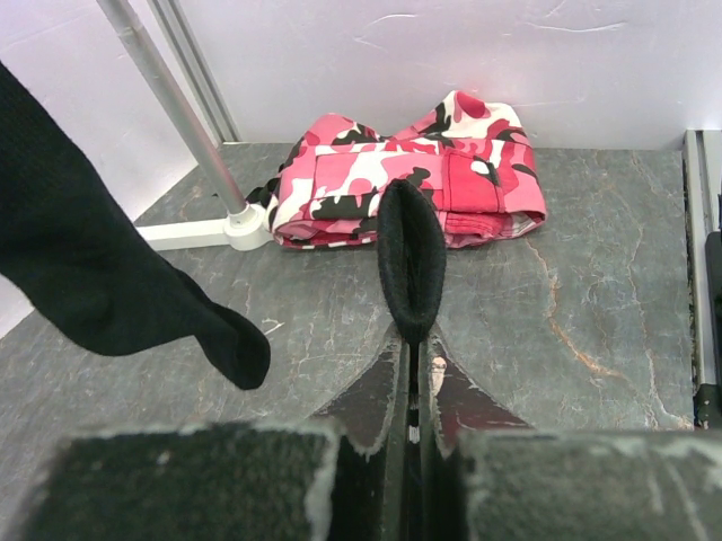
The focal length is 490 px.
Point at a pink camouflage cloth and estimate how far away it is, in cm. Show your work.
Position in the image: (463, 154)
Endpoints: (265, 204), (533, 155)
Size in the image = sqrt((533 - 265)^2 + (204 - 155)^2) = 272 px
Actual size: about 32.2 cm
Depth = focal length * actual size / size in the image = 490 * 32.2 / 272 = 58.0 cm
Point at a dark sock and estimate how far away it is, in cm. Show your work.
Position in the image: (410, 242)
Endpoints: (378, 262), (445, 262)
Size in the image = 445 - 378 = 67 px
Actual size: about 2.1 cm
Depth = focal length * actual size / size in the image = 490 * 2.1 / 67 = 15.4 cm
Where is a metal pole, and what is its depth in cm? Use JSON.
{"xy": [134, 36], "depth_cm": 41.8}
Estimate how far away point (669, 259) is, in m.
0.47
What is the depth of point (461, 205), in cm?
49.8
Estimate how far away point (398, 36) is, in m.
0.65
